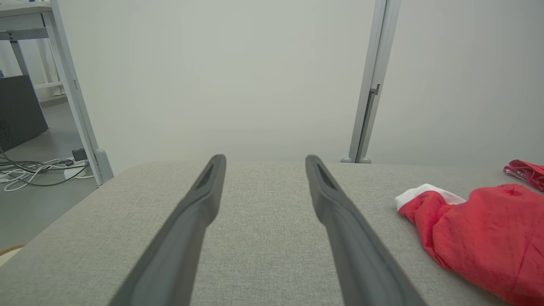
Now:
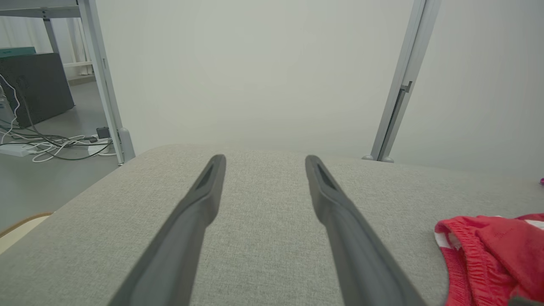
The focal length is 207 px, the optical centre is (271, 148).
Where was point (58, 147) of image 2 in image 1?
[32, 173]
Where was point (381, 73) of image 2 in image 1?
[350, 79]
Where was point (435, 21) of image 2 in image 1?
[395, 28]
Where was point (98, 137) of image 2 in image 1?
[75, 160]
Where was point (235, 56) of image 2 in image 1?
[209, 70]
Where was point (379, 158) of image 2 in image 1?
[356, 159]
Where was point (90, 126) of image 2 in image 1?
[65, 149]
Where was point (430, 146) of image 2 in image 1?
[403, 144]
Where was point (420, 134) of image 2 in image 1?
[393, 133]
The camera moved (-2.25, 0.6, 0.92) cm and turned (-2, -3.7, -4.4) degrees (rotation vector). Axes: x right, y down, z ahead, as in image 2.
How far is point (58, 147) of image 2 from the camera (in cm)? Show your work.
In image 1: (32, 173)
Lens distortion: too large to triangulate
Depth: about 114.1 cm
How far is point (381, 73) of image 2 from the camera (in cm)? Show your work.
In image 1: (350, 79)
Lens distortion: small
Corrected for the turn = (350, 79) rotated by (2, 3.7, 4.4) degrees = (372, 76)
Parallax in x = 372 - 381 = -9 px, too small to triangulate
Depth: about 61.8 cm
